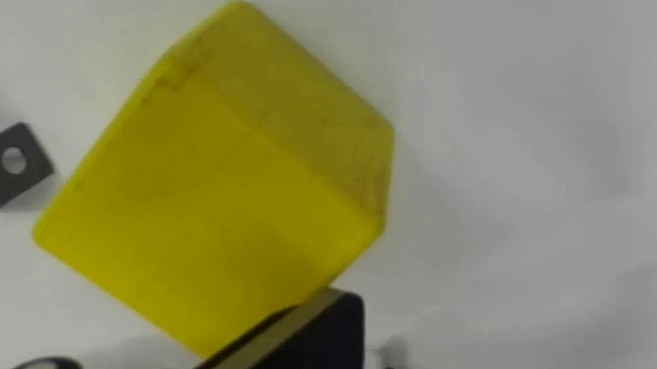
I'm curious how wide the yellow block is. -> 0.049 m
From this vantage point, how far off is the yellow block? -> 0.126 m
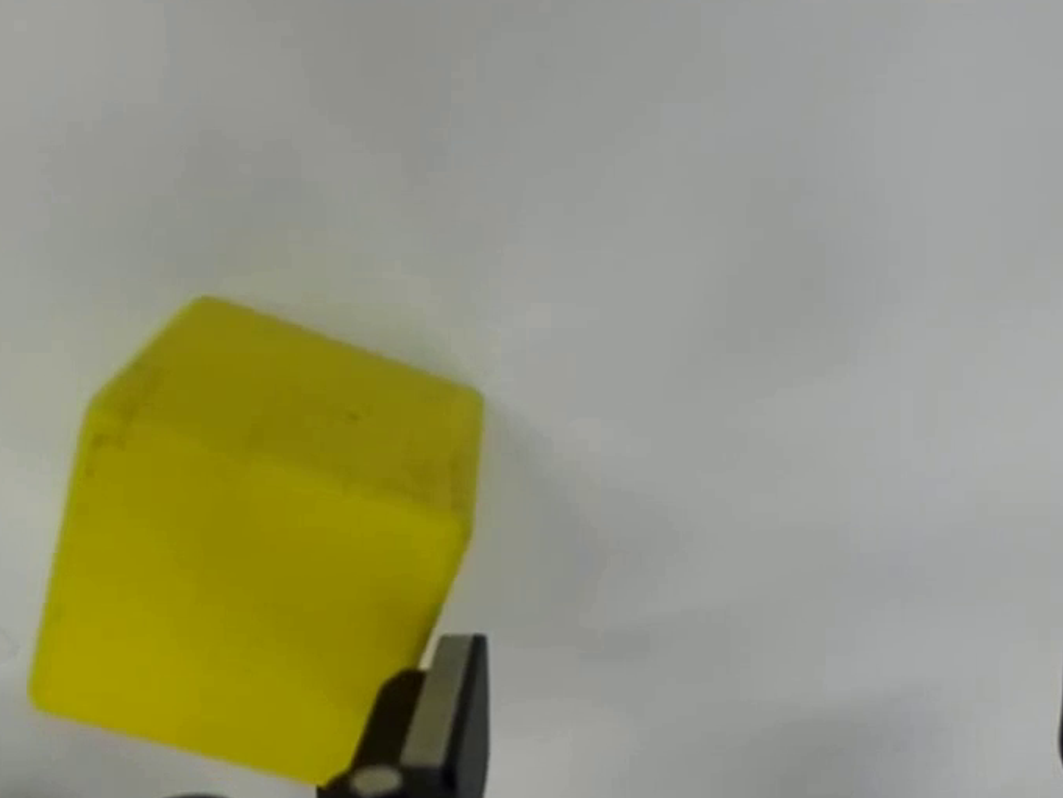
From this vantage point, how far off is the yellow block at (x=267, y=514)? -> 0.136 m
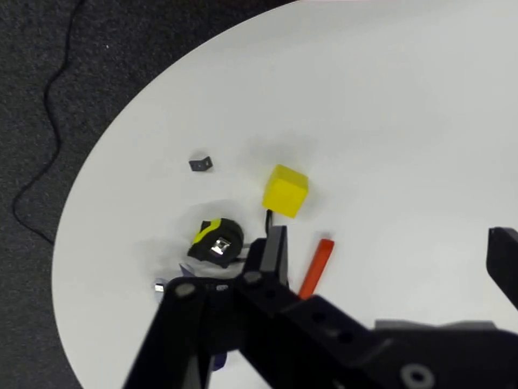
From this vantage point, how far off is the bright yellow cube-shaped block? -> 0.499 m
